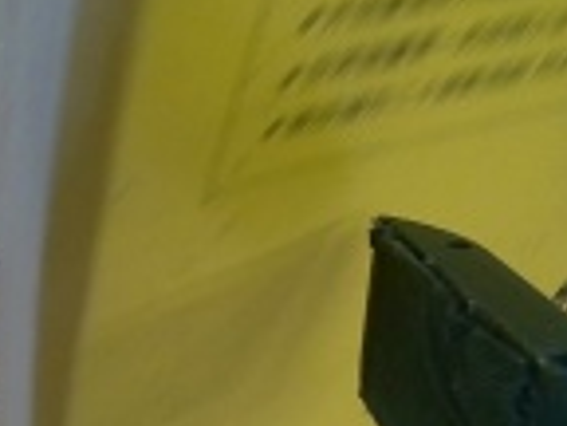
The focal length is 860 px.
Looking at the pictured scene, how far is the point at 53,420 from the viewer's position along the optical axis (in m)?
0.113

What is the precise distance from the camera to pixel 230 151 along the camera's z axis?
0.329 feet

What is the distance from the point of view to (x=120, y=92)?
0.282 feet

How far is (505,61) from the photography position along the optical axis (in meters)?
0.119

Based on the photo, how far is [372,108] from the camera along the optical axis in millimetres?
110

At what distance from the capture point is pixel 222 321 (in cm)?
12.1

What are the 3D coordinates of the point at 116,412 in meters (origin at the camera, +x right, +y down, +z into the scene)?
(-0.024, 0.029, 0.120)

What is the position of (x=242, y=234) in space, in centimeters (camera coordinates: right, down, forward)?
(-0.6, 0.3, 11.1)

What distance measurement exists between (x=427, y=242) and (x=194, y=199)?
0.088 ft

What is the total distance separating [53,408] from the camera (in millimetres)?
112

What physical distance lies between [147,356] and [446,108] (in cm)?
5.1

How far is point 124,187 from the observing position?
3.71 inches

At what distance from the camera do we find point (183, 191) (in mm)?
100

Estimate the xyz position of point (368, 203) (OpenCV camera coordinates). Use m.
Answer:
(0.011, -0.001, 0.122)
